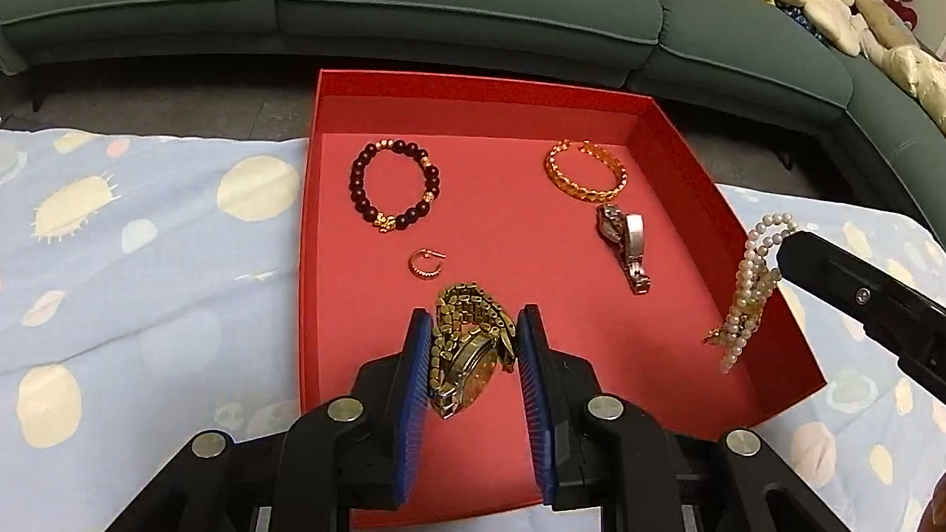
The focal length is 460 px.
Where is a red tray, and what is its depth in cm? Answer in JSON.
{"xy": [506, 229], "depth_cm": 26.6}
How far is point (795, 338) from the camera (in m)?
0.194
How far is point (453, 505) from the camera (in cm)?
15.6
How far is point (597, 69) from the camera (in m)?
0.852
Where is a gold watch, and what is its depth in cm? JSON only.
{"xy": [474, 332], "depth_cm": 11.9}
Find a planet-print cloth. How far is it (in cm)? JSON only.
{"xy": [111, 312], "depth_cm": 16.8}
